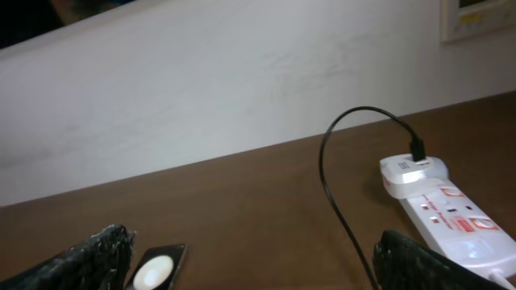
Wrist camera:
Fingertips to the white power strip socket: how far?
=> Approx. 27.3 centimetres.
